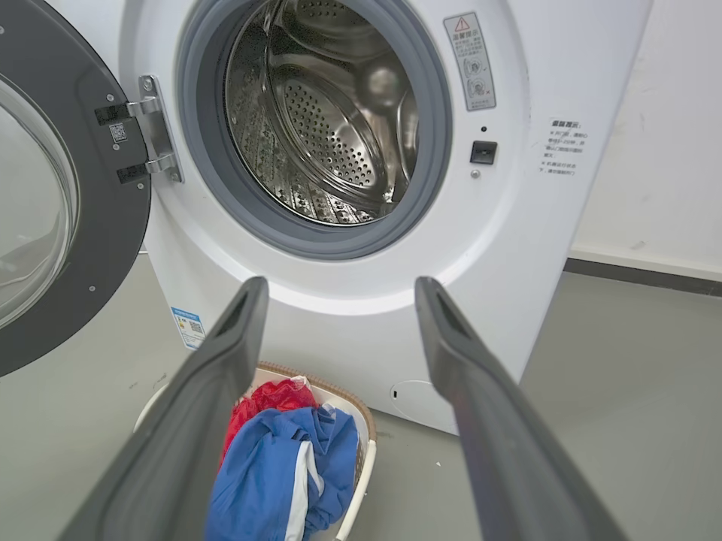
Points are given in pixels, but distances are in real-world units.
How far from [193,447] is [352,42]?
77.0 centimetres

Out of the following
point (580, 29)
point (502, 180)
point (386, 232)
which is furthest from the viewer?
point (386, 232)

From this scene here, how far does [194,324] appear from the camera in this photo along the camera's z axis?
69.1 cm

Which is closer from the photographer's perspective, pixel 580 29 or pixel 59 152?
pixel 580 29

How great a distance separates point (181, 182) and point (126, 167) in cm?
8.1

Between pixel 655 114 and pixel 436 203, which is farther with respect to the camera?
pixel 655 114

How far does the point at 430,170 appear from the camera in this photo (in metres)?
0.400

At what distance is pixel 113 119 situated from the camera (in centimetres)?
42.3

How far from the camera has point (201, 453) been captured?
0.067 m

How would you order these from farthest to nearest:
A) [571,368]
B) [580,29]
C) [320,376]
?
[571,368]
[320,376]
[580,29]

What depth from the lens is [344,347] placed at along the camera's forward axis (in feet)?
1.898

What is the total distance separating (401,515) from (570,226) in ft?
1.509

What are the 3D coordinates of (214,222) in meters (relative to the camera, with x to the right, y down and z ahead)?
(-0.222, -0.074, 0.548)

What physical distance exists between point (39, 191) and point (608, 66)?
0.564 m

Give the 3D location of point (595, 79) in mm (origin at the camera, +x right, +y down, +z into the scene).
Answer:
(183, -151, 298)

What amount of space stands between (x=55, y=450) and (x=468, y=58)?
2.795 feet

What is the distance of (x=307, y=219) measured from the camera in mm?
564

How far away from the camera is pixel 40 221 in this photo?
39.9cm

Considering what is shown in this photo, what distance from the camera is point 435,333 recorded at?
9.3 cm

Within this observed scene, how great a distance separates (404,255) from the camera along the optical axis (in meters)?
0.472

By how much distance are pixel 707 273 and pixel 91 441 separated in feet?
4.474

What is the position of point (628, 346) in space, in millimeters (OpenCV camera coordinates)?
(560, 160, 813)
